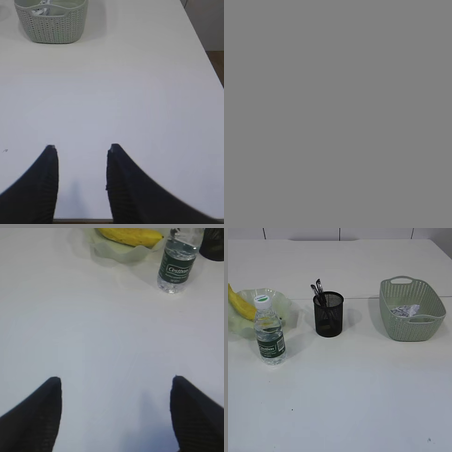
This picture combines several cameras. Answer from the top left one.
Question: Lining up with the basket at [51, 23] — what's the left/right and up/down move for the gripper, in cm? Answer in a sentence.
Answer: You'd go 5.5 centimeters to the left and 2.6 centimeters up.

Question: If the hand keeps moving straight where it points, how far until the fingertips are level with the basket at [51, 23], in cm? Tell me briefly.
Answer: 40.0 centimeters ahead.

